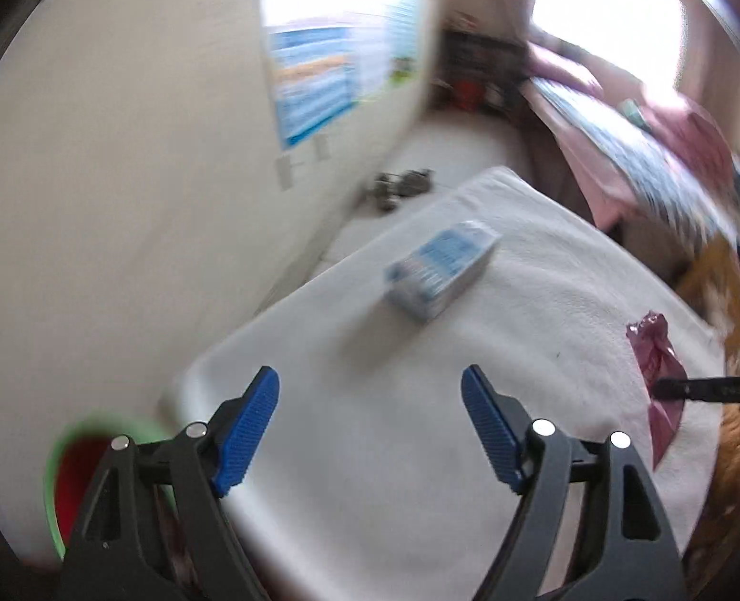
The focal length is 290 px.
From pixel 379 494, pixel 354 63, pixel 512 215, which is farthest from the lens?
pixel 354 63

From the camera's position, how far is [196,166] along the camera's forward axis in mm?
383

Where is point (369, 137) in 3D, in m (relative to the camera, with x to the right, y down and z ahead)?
(-0.003, -0.633, 1.014)

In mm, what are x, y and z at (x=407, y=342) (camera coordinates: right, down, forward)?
(31, 35, 240)

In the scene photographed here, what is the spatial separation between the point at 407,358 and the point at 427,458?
0.267ft

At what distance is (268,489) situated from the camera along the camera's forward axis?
0.546 ft

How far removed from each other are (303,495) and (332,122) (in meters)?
0.87

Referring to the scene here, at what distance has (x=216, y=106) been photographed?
0.36 metres

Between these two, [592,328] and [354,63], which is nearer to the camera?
[592,328]

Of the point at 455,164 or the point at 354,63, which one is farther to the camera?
the point at 455,164

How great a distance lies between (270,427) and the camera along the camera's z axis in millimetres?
196

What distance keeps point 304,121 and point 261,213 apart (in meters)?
0.26

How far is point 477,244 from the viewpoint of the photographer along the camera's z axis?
25.6cm

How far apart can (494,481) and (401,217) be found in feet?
3.29

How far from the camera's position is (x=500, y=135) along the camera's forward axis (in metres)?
1.69

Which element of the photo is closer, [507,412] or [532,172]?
[507,412]

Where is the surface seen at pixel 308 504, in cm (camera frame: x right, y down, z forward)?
(-4.2, 13.9, 16.2)

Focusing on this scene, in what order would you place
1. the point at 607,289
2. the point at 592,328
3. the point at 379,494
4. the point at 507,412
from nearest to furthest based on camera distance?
1. the point at 507,412
2. the point at 379,494
3. the point at 592,328
4. the point at 607,289

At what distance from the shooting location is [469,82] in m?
1.80

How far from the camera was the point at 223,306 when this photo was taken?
568 millimetres

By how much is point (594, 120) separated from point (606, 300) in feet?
3.22

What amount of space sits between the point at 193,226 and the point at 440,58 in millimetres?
2377

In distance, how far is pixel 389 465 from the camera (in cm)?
18.0
